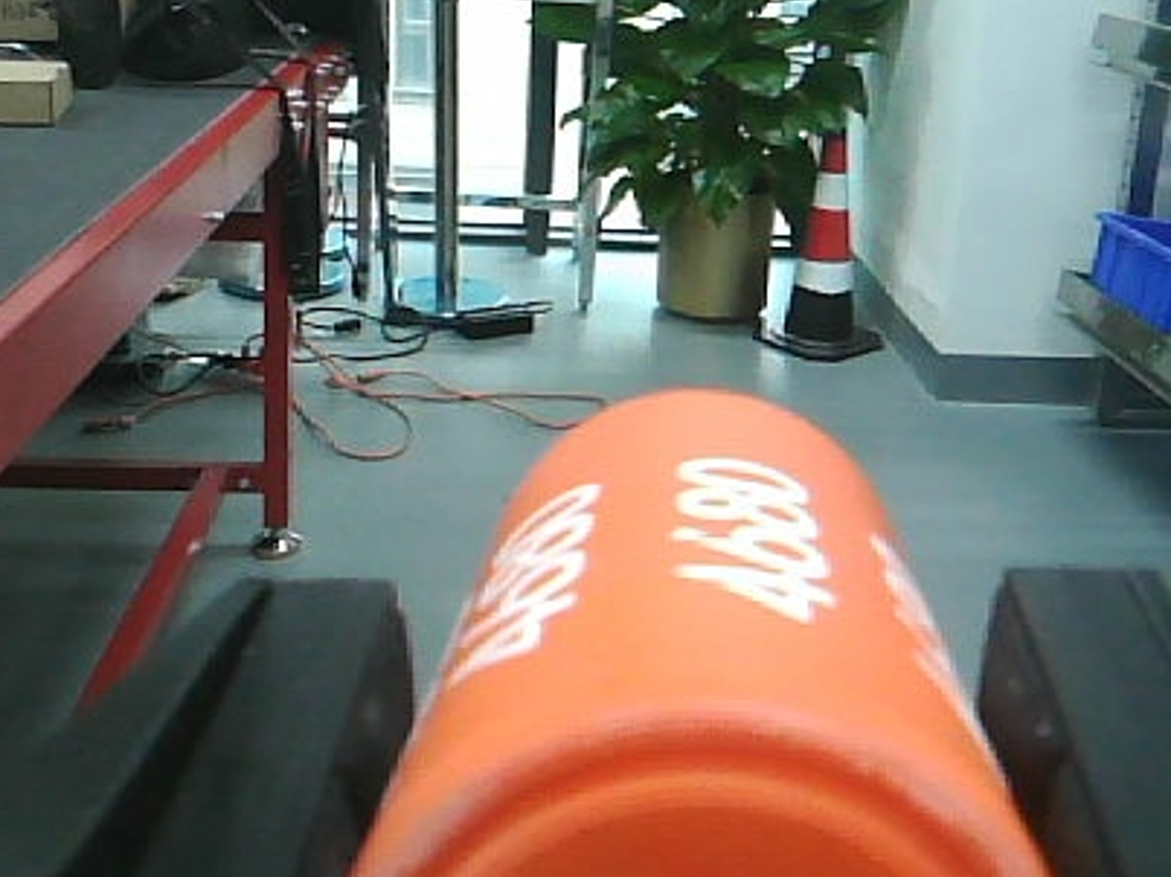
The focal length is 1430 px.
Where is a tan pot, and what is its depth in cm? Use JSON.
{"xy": [716, 262], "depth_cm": 332.4}
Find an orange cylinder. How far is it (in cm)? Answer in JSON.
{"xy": [695, 788], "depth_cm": 8.2}
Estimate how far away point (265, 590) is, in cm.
11.1
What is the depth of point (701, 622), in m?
0.100
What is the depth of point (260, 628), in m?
0.104
